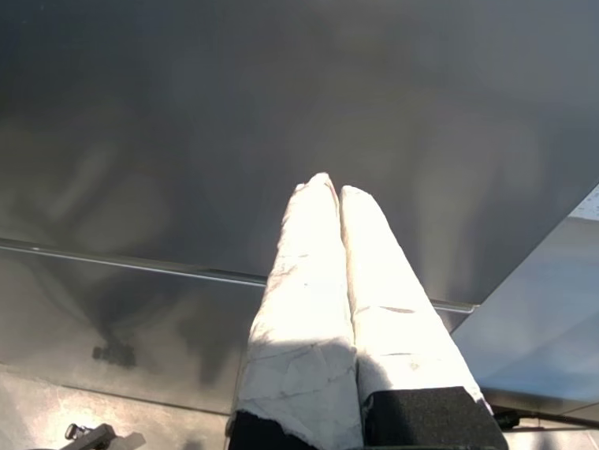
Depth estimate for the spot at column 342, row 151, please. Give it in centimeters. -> 23.5 cm
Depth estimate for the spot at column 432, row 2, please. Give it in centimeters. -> 16.9 cm
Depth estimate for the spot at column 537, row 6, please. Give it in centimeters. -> 16.6 cm
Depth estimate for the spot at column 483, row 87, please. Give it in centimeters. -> 19.5 cm
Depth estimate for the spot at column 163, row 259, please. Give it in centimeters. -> 36.0 cm
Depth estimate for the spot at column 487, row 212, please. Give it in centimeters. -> 26.1 cm
